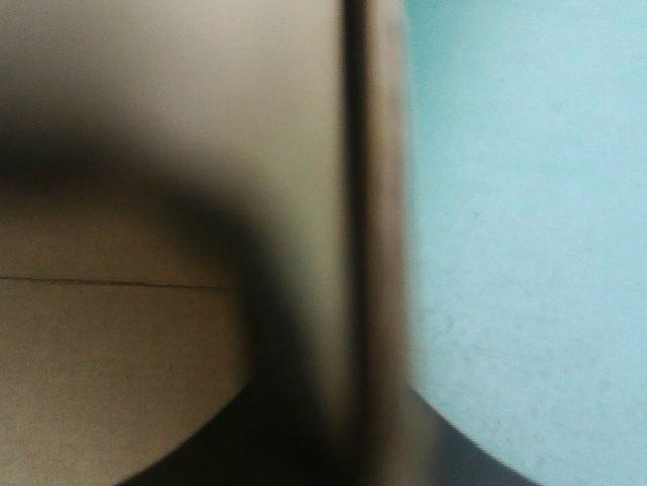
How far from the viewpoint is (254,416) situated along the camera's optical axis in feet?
0.251

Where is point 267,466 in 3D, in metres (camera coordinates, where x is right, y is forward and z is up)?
(-0.007, 0.063, -0.031)

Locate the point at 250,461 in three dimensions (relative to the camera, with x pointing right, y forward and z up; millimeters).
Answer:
(-9, 64, -31)

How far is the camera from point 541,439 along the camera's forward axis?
6.73 inches

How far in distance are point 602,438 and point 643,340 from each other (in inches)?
1.48

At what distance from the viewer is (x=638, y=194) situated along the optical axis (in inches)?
7.82

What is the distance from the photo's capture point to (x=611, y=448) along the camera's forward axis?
0.167m

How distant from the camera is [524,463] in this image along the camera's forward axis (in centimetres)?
17.1

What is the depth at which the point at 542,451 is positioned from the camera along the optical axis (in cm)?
17.0

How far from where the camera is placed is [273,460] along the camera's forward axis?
2.53 inches

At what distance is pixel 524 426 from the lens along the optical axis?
0.567ft

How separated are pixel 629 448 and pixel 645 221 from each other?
0.083 metres

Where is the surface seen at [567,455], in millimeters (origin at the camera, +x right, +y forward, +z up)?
(82, 168, -79)

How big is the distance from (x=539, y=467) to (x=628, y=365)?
47 millimetres

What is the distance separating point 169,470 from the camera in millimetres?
62
